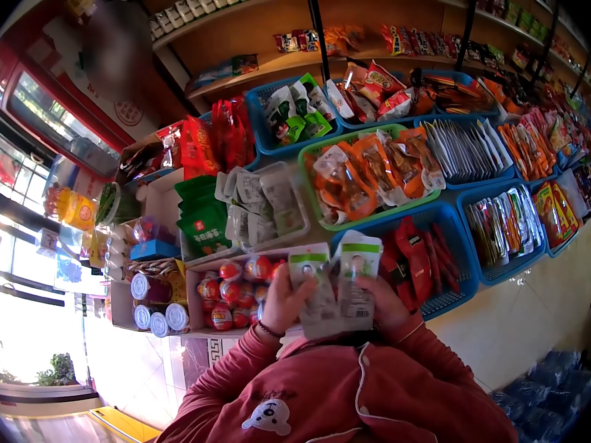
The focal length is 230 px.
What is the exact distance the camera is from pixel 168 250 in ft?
1.798

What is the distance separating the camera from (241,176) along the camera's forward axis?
0.512 meters

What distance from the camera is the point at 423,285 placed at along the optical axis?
437 mm

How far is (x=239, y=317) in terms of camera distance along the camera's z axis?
50.9cm

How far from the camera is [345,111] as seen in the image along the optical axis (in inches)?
22.46

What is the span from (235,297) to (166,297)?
0.229 metres

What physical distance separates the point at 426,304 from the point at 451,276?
9.5cm

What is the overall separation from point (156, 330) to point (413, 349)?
0.599 m

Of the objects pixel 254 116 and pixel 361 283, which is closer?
pixel 361 283

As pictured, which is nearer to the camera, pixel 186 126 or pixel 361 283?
pixel 361 283

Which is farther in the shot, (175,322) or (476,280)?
(175,322)

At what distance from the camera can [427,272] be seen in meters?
0.455

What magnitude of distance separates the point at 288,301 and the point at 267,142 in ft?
1.639

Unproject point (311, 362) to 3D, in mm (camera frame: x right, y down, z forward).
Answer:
(23, 186, 259)

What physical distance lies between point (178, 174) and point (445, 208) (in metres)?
0.782

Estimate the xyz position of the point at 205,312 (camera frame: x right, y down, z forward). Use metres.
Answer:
(-0.236, 0.241, 0.536)

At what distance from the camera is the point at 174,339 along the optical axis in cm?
136.7

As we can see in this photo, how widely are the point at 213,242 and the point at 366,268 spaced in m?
0.379

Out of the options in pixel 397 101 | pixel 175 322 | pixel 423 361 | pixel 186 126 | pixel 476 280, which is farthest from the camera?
pixel 186 126

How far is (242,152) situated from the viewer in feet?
2.102

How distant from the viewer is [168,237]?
65.4 centimetres

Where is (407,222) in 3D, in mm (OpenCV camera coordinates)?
(265, 3, 496)

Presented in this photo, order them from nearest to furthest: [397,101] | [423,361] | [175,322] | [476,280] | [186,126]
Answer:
[423,361], [476,280], [175,322], [397,101], [186,126]
